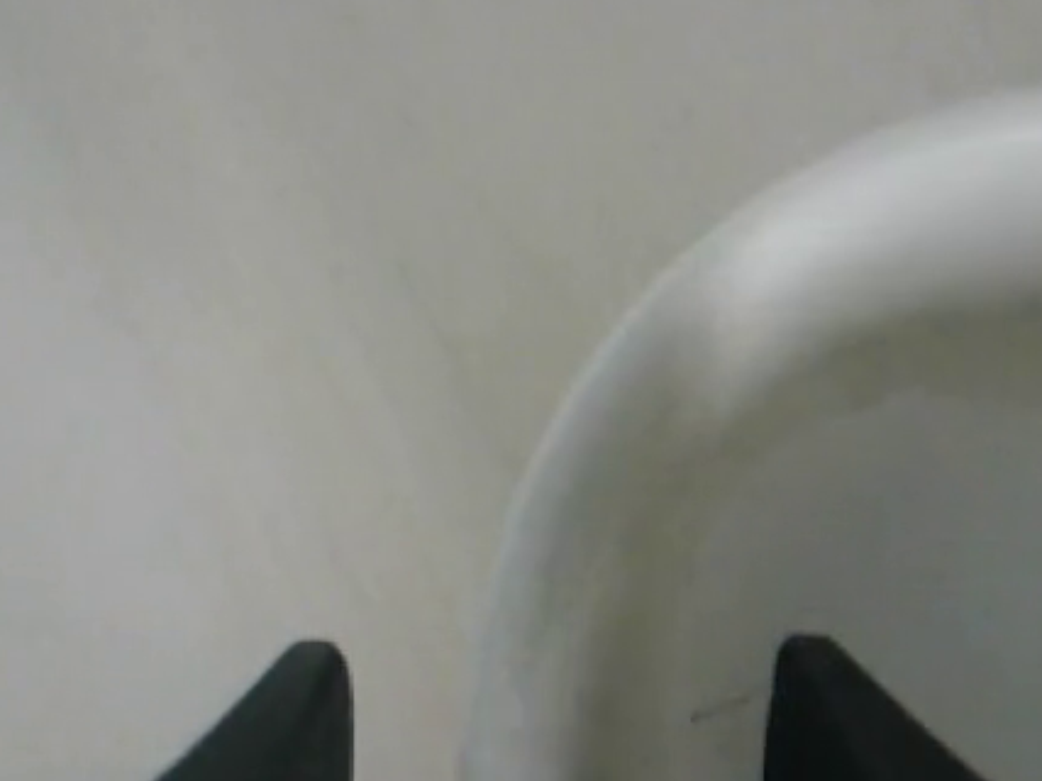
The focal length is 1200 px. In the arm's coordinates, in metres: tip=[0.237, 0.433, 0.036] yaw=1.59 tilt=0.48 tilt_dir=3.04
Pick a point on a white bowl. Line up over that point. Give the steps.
White bowl: at (943, 501)
Where the gripper would land: (544, 689)
Error right in the picture ~ 0.052 m
Error up in the picture ~ 0.025 m
Picture right, in the arm's axes = (cos(yaw), sin(yaw)) = (cos(1.59), sin(1.59)) = (-0.019, 1.000)
Picture up, in the arm's axes = (-sin(yaw), cos(yaw)) = (-1.000, -0.019)
Move = error right * picture right + error up * picture up = 0.052 * (-0.019, 1.000) + 0.025 * (-1.000, -0.019) = (-0.026, 0.052) m
Goal = tip + move = (0.237, 0.433) + (-0.026, 0.052) = (0.211, 0.485) m
Length of the move = sqrt((-0.026)**2 + 0.052**2) = 0.058 m
Lined up already (within 0.02 m)? 0.058 >= 0.02, so no
